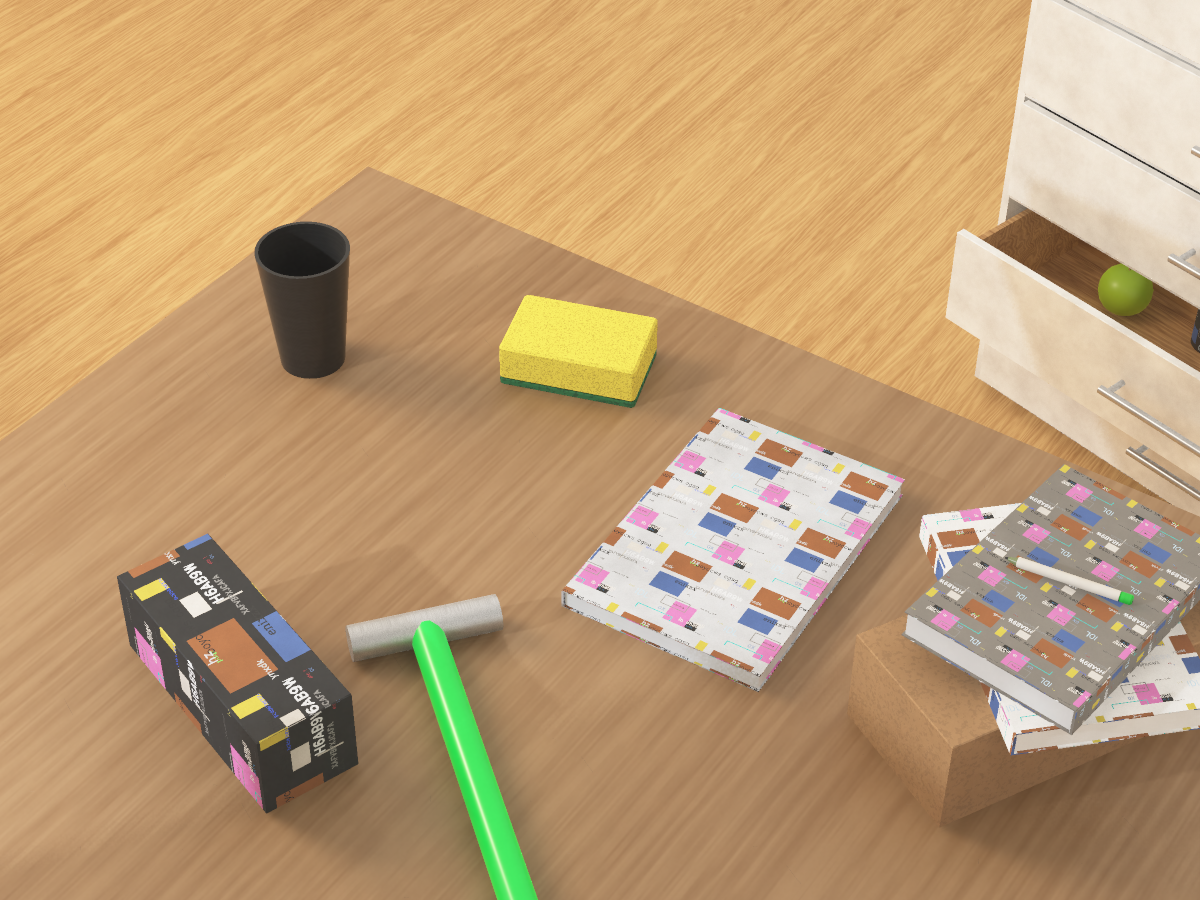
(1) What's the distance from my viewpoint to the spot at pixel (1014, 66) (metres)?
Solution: About 3.67 m.
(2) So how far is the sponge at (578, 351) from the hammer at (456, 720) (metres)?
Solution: About 0.39 m.
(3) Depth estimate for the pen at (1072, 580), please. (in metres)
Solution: About 1.50 m.
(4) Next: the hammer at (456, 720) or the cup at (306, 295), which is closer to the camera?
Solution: The hammer.
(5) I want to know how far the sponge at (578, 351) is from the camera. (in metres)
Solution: About 1.82 m.
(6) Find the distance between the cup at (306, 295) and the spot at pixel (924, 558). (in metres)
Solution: About 0.52 m.
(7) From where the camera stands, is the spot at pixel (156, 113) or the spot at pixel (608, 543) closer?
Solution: The spot at pixel (608, 543).
